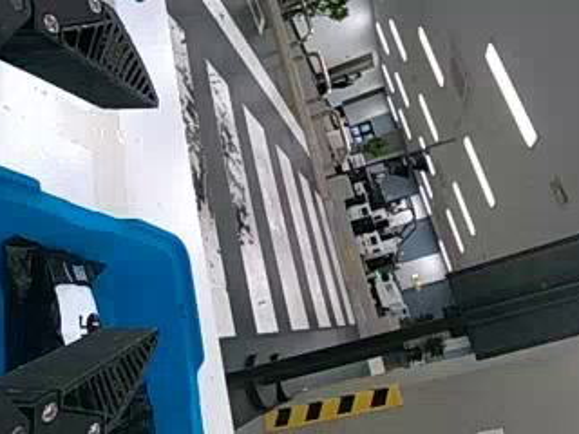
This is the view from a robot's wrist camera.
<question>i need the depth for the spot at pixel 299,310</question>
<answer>about 11.9 feet</answer>
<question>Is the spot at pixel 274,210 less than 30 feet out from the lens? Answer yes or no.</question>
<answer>yes</answer>
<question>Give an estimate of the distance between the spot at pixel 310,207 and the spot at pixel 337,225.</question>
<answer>about 6.5 feet</answer>
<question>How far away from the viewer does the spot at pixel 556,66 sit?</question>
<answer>about 10.8 feet</answer>
